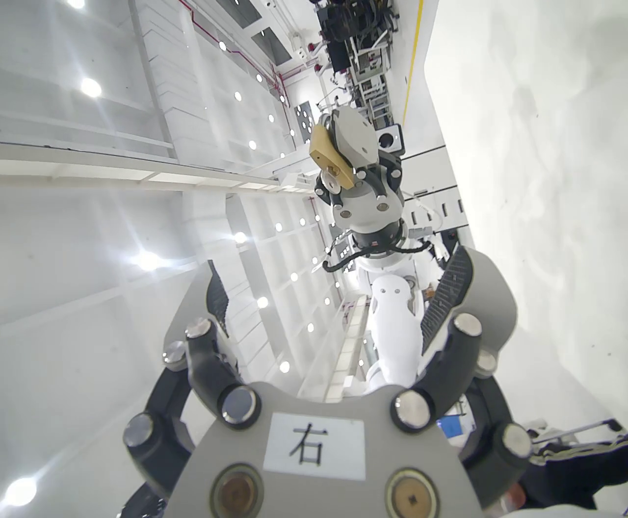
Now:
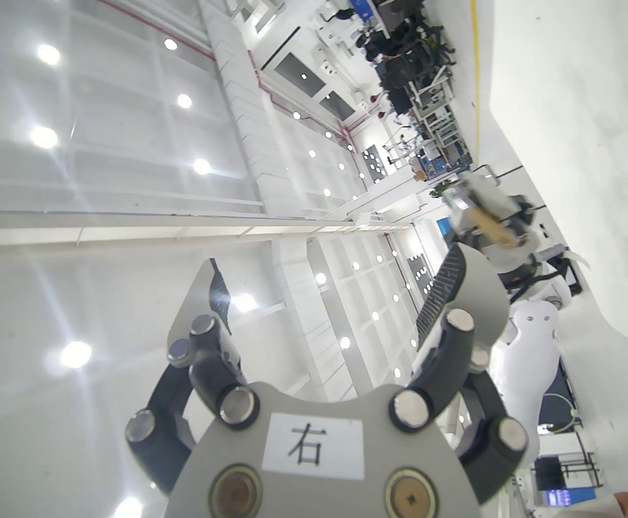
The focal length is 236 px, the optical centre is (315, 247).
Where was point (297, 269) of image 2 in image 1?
[213, 226]
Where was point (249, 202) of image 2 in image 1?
[154, 142]
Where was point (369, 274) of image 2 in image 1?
[291, 237]
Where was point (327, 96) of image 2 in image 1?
[261, 32]
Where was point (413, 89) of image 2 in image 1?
[353, 47]
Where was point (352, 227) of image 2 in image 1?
[277, 187]
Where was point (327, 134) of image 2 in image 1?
[258, 77]
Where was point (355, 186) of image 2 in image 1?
[285, 143]
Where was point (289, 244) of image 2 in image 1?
[205, 197]
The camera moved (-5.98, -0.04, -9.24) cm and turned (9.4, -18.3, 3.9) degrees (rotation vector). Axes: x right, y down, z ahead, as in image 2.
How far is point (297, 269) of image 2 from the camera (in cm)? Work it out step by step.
In image 1: (213, 226)
Lens distortion: small
Corrected for the turn = (213, 226) rotated by (-9.4, 18.3, -3.9) degrees = (294, 269)
Shift in x = 294 − 297 = -3 px, too small to triangulate
Depth ≈ 464.5 cm
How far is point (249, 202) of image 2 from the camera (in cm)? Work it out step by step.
In image 1: (154, 142)
Lens distortion: too large to triangulate
Depth ≈ 453.0 cm
